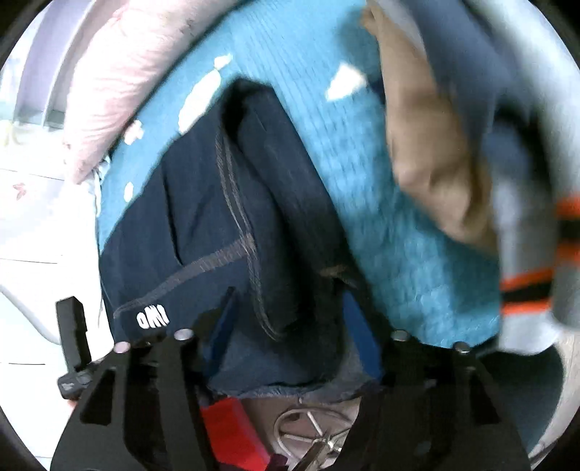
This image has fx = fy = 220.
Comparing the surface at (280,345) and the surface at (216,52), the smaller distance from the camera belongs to the surface at (280,345).
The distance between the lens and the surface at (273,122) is 16.9 centimetres.
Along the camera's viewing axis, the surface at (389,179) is 13.2 centimetres out.
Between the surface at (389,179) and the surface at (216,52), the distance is 29.8 centimetres.
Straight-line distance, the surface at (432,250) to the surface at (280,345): 12.1 centimetres.
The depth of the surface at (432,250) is 11.8 centimetres.
